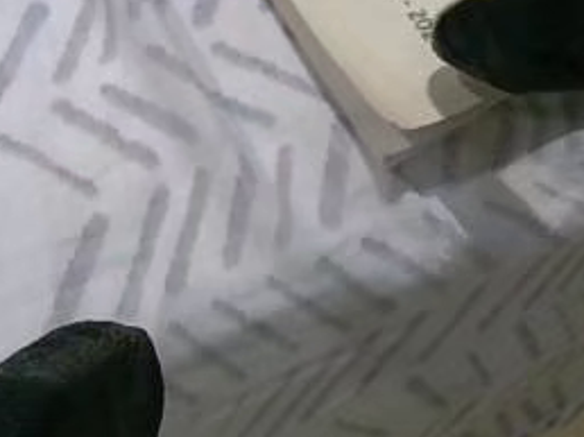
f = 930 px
Tell me how far into the scene the spot at pixel column 7, row 429 sits, measured from the camera. Report lengths in inches. Digits only.

2.8

Tell me how far into the scene the spot at pixel column 460, row 336 sits, measured from the camera. Report lengths in inches. Digits only.

11.4

Tell me how far into the scene the spot at pixel column 132, row 211 sits, measured from the camera. Report lengths in inches. Digits only.

9.5

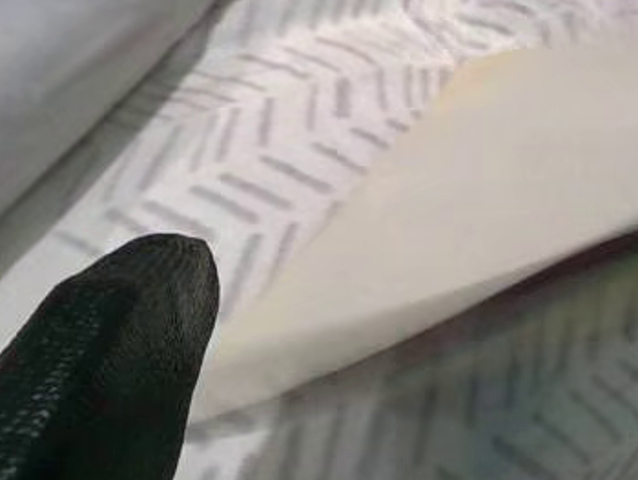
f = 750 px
Tell me how far into the scene the spot at pixel column 48, row 218 sits, measured from the camera. Report lengths in inches. Digits only.

10.9

Tell me how far into the scene the spot at pixel column 152, row 199 sits, measured from the camera. Report lengths in inches. Digits only.

11.3

Tell me how far into the scene the spot at pixel column 188, row 192 sits, measured from the camera. Report lengths in inches. Digits only.

11.4

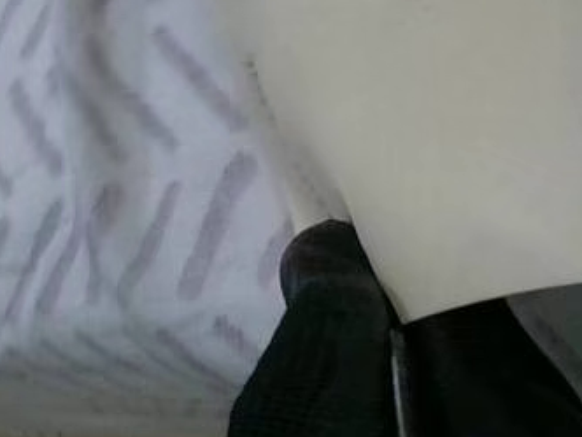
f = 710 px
Tell me how far into the scene the spot at pixel column 488, row 248 sits, measured from the camera. Report lengths in inches. Digits only.

2.7

Tell me how far into the scene the spot at pixel column 225, row 81 sits, measured from the camera. Report lengths in inches. Digits only.

5.8

Tell me how far into the scene the spot at pixel column 135, row 225 sits, measured from the camera. Report lengths in inches. Digits only.

6.4

